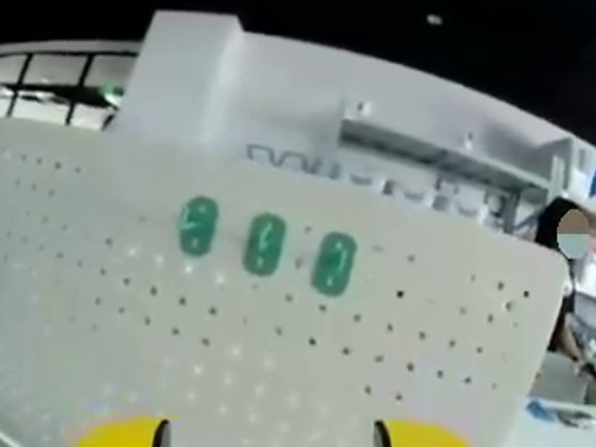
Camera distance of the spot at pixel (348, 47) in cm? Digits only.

273

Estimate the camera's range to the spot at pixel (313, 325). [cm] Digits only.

27

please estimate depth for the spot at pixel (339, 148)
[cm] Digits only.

266

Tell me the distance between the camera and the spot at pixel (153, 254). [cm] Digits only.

28

